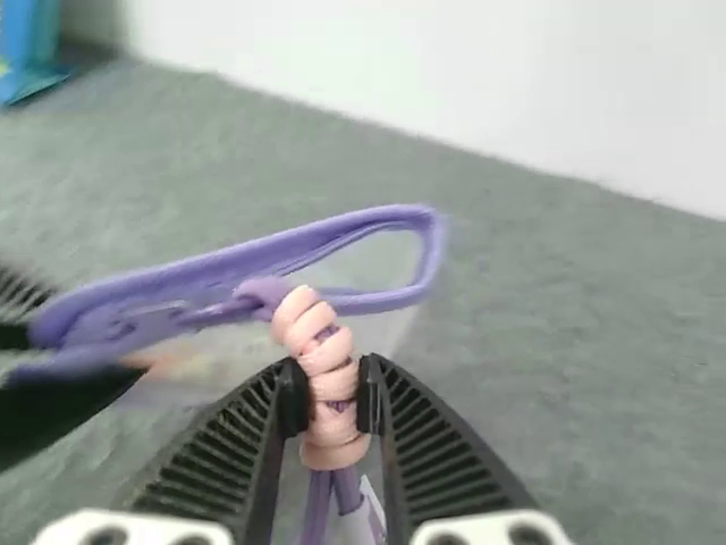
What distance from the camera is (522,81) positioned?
48.8 centimetres

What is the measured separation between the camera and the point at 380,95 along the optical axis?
1.760 feet

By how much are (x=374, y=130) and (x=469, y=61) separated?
116mm

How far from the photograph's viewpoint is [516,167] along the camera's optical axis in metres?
0.53

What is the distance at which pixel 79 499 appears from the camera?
280mm

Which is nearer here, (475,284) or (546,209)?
(475,284)

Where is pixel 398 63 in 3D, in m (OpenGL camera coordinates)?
(0.024, 0.208, -0.508)

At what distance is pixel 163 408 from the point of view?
1.046ft

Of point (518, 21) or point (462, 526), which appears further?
point (518, 21)

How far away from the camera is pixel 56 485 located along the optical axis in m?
0.28

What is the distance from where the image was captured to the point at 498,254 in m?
0.44

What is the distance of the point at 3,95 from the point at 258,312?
49.9 cm

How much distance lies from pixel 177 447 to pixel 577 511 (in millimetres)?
289

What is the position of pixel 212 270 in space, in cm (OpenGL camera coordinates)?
(-4.5, 0.1, -14.3)

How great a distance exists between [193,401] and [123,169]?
0.808 ft

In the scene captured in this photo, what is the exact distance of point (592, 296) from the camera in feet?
1.38

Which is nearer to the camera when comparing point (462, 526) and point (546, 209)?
point (462, 526)
